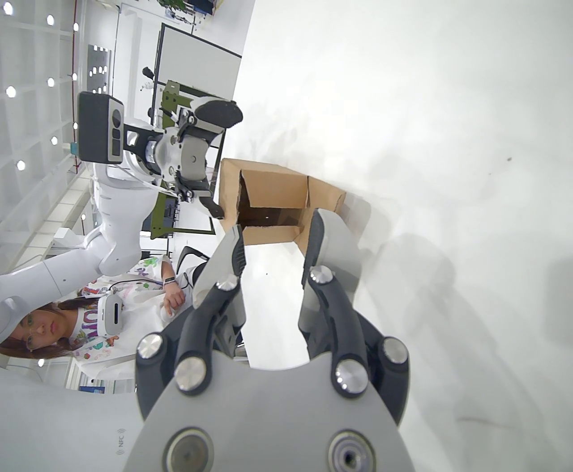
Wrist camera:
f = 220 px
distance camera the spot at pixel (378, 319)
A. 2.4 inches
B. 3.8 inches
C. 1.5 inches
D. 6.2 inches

D

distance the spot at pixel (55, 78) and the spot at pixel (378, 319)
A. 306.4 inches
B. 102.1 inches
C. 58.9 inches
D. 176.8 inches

A

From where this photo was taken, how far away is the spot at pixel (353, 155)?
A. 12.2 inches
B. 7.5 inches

B

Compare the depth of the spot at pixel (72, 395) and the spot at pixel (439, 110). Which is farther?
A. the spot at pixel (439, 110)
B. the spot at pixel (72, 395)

B

